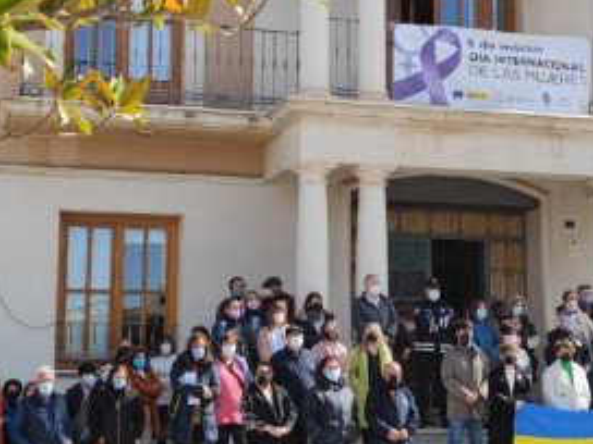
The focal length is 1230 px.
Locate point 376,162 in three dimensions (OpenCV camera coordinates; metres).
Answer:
(0.93, -0.70, 14.29)

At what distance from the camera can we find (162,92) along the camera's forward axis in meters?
15.6

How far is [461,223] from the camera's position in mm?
16756

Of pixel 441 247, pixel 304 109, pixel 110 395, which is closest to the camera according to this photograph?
pixel 110 395

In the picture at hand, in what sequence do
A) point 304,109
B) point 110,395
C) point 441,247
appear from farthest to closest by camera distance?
point 441,247, point 304,109, point 110,395

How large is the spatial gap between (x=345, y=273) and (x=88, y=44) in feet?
14.3

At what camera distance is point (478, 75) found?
14979mm

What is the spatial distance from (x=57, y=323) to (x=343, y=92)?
4643 millimetres

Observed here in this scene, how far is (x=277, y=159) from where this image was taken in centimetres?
1514

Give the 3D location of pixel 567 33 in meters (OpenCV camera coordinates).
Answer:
(3.72, -2.58, 16.80)

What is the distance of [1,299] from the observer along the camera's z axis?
14.8 metres

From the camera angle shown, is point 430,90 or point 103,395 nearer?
point 103,395

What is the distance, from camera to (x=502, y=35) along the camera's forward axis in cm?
1513

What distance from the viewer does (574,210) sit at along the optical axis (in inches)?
658

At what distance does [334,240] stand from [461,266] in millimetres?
2066

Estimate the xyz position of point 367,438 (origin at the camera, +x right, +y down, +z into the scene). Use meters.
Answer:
(0.68, 2.07, 11.79)

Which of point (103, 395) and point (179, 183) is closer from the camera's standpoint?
point (103, 395)

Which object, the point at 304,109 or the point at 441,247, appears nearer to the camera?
the point at 304,109

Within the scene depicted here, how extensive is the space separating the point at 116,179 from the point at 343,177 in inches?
111

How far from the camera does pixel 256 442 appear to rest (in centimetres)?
1121

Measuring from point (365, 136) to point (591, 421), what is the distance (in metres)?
4.18

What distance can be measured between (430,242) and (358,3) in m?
3.60

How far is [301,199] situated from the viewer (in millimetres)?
14303
